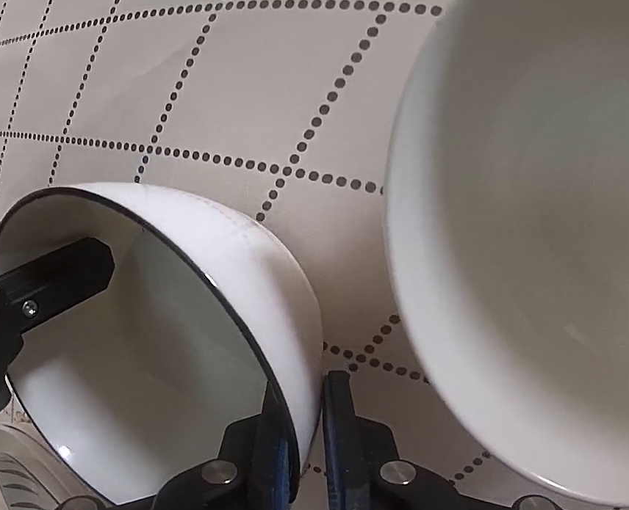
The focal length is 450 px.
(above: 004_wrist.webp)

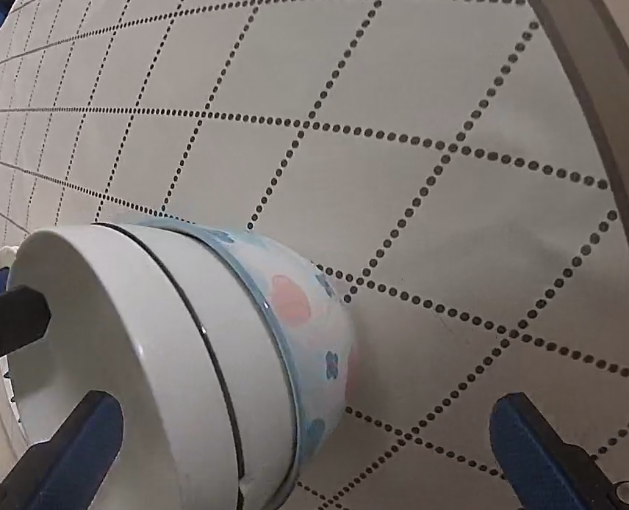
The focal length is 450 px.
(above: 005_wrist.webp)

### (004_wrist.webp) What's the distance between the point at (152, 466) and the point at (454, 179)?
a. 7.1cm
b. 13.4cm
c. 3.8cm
b. 13.4cm

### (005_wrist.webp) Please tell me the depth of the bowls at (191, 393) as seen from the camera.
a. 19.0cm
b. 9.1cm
b. 9.1cm

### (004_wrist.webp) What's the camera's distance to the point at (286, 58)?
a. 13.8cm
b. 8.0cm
a. 13.8cm

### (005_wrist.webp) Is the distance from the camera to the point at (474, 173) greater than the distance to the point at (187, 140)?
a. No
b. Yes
a. No

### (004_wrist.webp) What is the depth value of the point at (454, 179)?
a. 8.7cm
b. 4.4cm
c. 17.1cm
a. 8.7cm

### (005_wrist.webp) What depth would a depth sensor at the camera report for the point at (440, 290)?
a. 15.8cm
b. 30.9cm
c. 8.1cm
a. 15.8cm

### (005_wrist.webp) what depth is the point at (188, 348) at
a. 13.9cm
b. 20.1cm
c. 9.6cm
c. 9.6cm

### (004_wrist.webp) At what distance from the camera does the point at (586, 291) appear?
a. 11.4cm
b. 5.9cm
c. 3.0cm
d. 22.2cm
a. 11.4cm

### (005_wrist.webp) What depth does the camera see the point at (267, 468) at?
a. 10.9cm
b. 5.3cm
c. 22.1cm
a. 10.9cm

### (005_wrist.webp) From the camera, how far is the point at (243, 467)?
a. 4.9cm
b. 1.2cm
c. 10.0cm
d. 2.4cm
c. 10.0cm

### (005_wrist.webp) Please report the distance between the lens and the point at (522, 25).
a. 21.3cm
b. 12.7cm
b. 12.7cm

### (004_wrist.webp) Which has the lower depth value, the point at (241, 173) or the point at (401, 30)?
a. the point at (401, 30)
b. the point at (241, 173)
a. the point at (401, 30)

